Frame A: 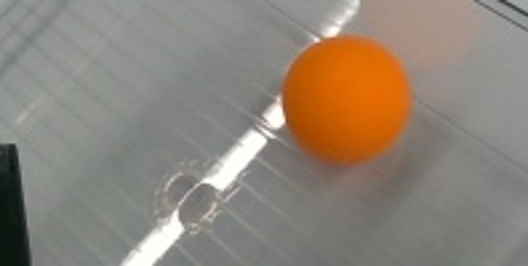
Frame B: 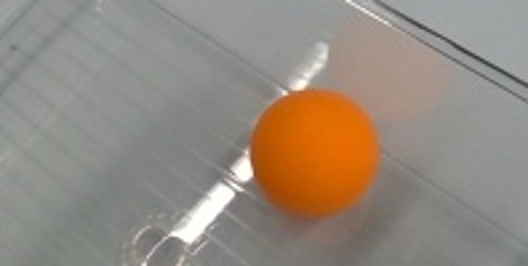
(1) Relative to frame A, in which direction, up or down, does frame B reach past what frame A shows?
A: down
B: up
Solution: B
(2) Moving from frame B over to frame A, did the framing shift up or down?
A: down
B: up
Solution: A
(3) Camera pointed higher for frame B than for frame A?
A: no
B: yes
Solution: B
